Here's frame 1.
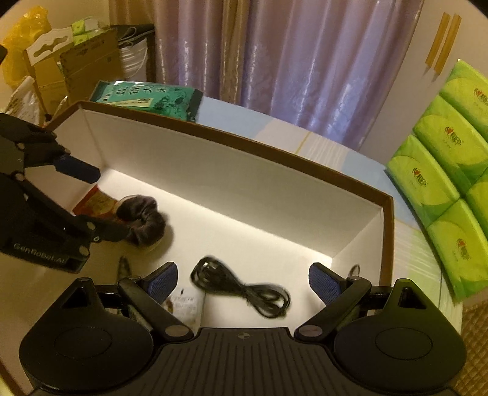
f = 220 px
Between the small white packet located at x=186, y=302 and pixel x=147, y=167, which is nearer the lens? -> When pixel x=147, y=167 and the small white packet located at x=186, y=302 are compared by distance to the camera, the closer is the small white packet located at x=186, y=302.
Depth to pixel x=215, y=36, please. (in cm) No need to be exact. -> The camera sees pixel x=215, y=36 at a depth of 91 centimeters.
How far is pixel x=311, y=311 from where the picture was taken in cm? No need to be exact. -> The camera sees pixel x=311, y=311 at a depth of 21 centimeters.
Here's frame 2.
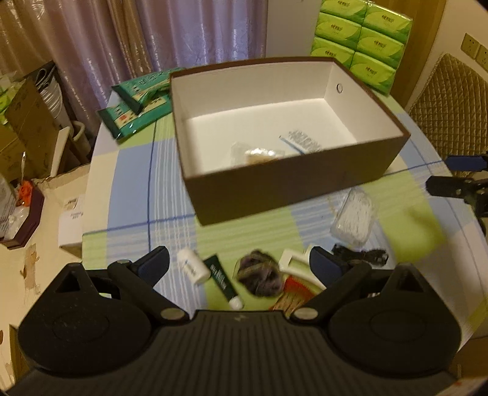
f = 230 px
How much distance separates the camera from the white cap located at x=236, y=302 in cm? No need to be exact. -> The distance between the lens and the white cap located at x=236, y=302 is 26 centimeters.
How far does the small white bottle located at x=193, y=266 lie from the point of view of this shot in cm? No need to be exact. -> Relative to the camera, the small white bottle located at x=193, y=266 sits at a depth of 27 centimeters.
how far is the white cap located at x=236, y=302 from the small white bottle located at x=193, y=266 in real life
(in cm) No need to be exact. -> As the crow flies, the small white bottle located at x=193, y=266 to the white cap located at x=236, y=302 is 7 centimeters.
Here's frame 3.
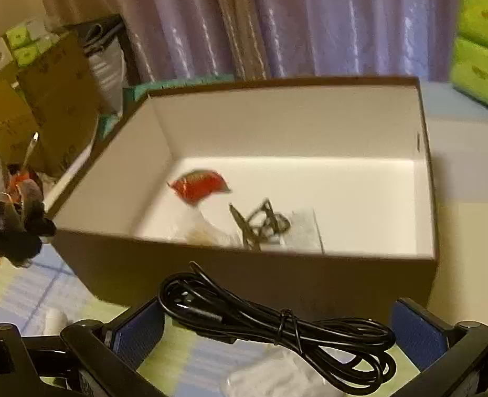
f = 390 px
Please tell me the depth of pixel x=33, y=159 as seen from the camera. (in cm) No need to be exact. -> Pixel x=33, y=159 is at a depth of 114 centimeters.
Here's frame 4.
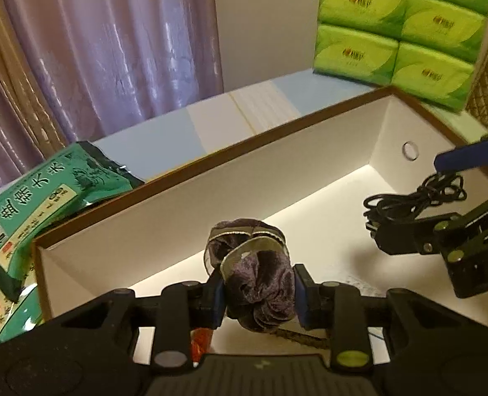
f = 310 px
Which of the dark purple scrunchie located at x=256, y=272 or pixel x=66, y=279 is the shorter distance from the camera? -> From the camera's viewpoint, the closer of the dark purple scrunchie located at x=256, y=272 and pixel x=66, y=279 is the dark purple scrunchie located at x=256, y=272.
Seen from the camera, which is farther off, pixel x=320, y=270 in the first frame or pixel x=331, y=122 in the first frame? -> As for pixel x=320, y=270 in the first frame and pixel x=331, y=122 in the first frame, the farther away is pixel x=331, y=122 in the first frame.
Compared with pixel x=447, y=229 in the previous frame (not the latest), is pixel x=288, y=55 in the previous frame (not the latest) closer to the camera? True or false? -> false
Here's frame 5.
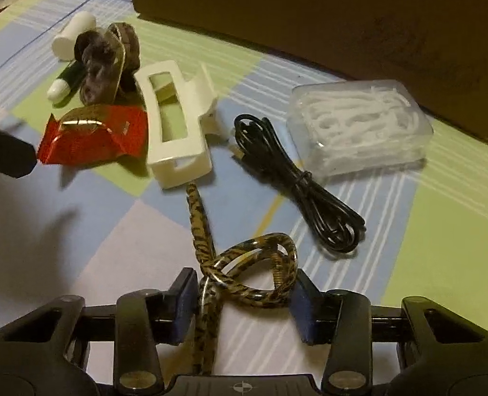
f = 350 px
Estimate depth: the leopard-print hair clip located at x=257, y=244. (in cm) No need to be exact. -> From the lens, the leopard-print hair clip located at x=257, y=244 is about 16 centimeters away.
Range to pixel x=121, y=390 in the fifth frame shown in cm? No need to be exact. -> The image puts pixel x=121, y=390 in the fifth frame shown at a depth of 6 centimeters.
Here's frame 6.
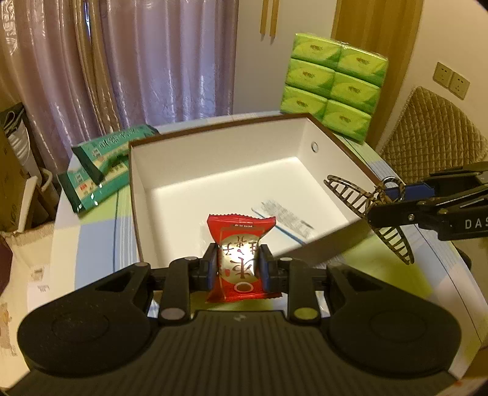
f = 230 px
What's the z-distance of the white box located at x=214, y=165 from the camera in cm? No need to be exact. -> From the look of it, the white box located at x=214, y=165 is 42 centimeters from the camera.
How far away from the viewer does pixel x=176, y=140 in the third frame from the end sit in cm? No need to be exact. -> Pixel x=176, y=140 in the third frame from the end lies at roughly 40 centimeters from the camera.
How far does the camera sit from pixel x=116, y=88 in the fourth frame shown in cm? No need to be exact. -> Pixel x=116, y=88 in the fourth frame shown sits 118 centimeters from the camera.
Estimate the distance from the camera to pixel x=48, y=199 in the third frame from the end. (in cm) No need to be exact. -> Along the camera's viewing axis, pixel x=48, y=199 in the third frame from the end is 29 centimeters out.
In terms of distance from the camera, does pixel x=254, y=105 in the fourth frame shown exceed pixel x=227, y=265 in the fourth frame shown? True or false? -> true
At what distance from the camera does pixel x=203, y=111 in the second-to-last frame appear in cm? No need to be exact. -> The scene depth at pixel x=203, y=111 in the second-to-last frame is 19 centimeters.
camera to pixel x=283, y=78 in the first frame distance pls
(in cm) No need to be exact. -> From the lens, pixel x=283, y=78 in the first frame is about 101 centimeters away.
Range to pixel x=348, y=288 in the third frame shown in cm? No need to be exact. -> From where the picture was taken, pixel x=348, y=288 in the third frame shown is about 25 centimeters away.
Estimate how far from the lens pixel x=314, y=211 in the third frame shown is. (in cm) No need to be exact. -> From the lens, pixel x=314, y=211 in the third frame shown is about 43 centimeters away.
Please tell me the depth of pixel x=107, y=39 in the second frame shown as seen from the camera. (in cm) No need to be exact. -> Along the camera's viewing axis, pixel x=107, y=39 in the second frame shown is 92 centimeters out.
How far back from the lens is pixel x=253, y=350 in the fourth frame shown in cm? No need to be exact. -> Along the camera's viewing axis, pixel x=253, y=350 in the fourth frame shown is 24 centimeters out.
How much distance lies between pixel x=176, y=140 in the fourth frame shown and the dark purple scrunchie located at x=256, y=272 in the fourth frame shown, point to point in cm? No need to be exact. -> Pixel x=176, y=140 in the fourth frame shown and the dark purple scrunchie located at x=256, y=272 in the fourth frame shown are 31 centimeters apart.
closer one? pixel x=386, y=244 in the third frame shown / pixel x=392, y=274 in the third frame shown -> The nearer to the camera, of pixel x=386, y=244 in the third frame shown and pixel x=392, y=274 in the third frame shown, is pixel x=392, y=274 in the third frame shown.
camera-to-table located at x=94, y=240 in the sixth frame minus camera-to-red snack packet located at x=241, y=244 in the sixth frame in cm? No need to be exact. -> With the red snack packet located at x=241, y=244 in the sixth frame set to zero depth, the table located at x=94, y=240 in the sixth frame sits at 19 centimeters.
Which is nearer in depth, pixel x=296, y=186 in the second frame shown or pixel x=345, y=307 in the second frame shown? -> Of pixel x=296, y=186 in the second frame shown and pixel x=345, y=307 in the second frame shown, the camera is closer to pixel x=345, y=307 in the second frame shown.
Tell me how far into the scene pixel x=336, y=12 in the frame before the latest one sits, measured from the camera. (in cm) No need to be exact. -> The distance from the camera to pixel x=336, y=12 in the frame before the latest one is 21 centimeters.
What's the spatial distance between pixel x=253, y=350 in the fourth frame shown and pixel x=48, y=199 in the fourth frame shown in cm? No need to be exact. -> Measured in 3D, the distance from pixel x=253, y=350 in the fourth frame shown to pixel x=48, y=199 in the fourth frame shown is 26 centimeters.
